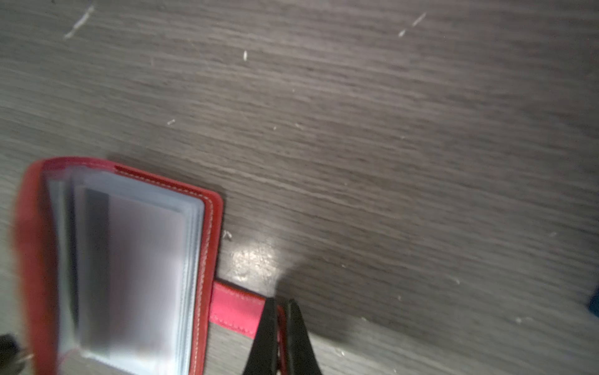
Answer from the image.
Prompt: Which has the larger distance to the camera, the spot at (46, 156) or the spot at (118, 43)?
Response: The spot at (46, 156)

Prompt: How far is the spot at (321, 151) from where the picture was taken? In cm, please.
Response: Approx. 8.0 centimetres

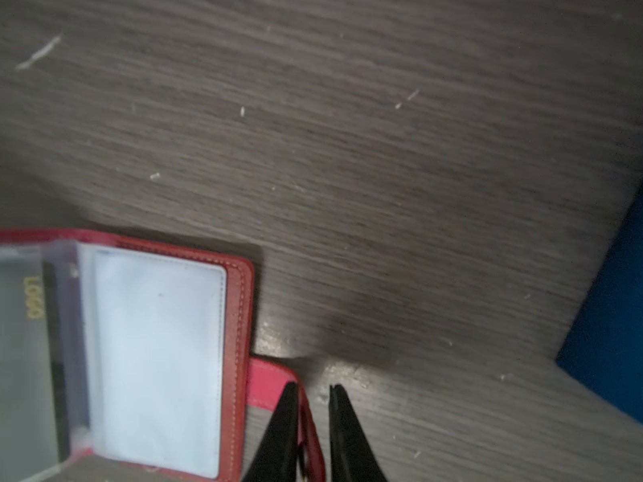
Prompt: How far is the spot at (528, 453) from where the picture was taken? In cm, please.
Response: Approx. 10.6 centimetres

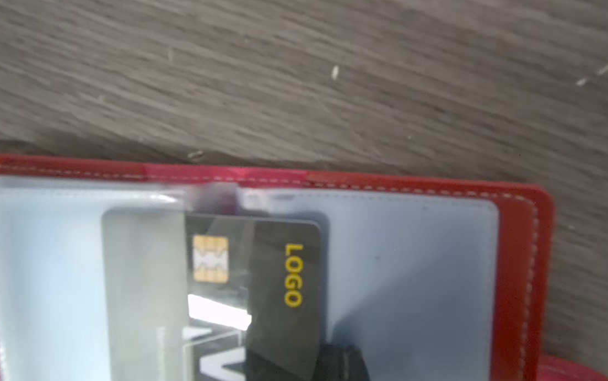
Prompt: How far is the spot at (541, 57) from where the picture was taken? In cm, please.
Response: Approx. 7.3 centimetres

